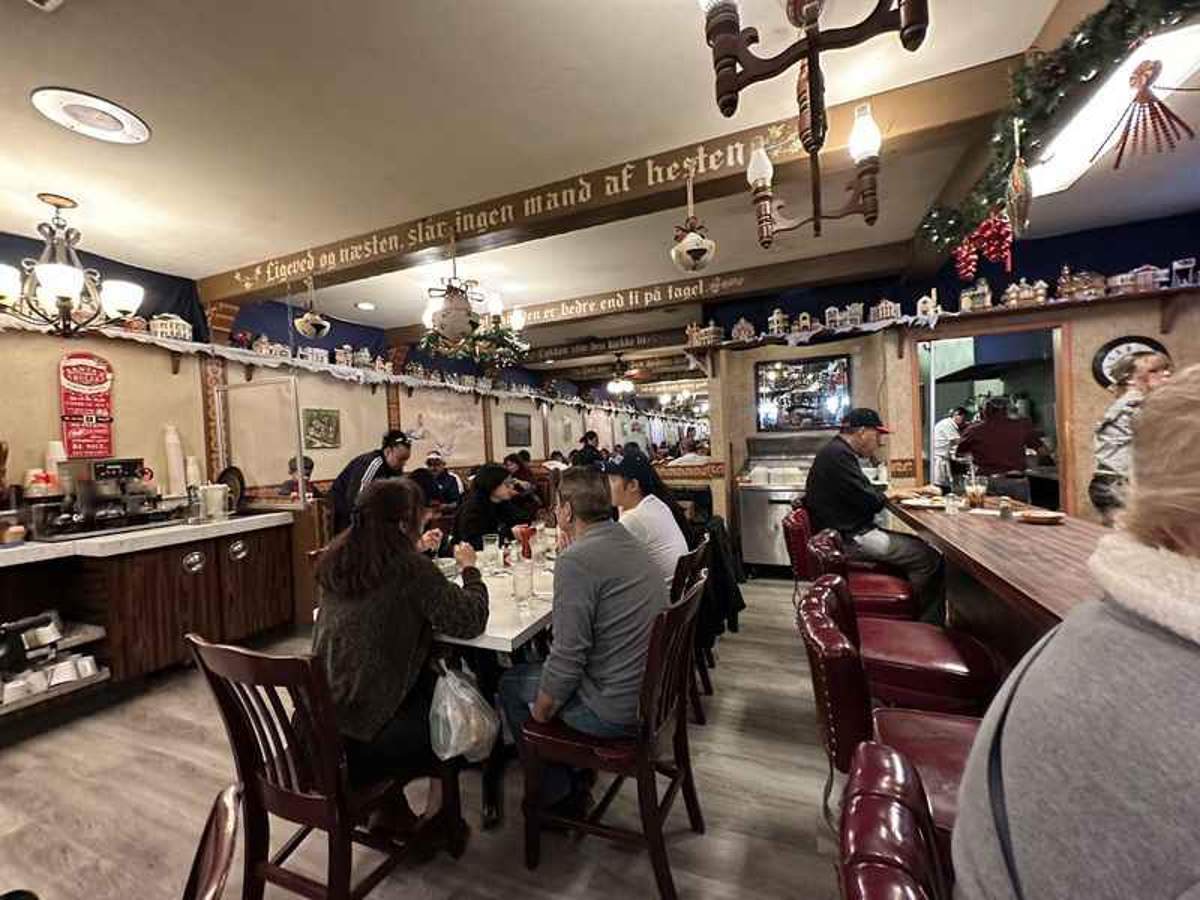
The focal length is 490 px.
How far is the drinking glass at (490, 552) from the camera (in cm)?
277.3
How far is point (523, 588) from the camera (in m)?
2.031
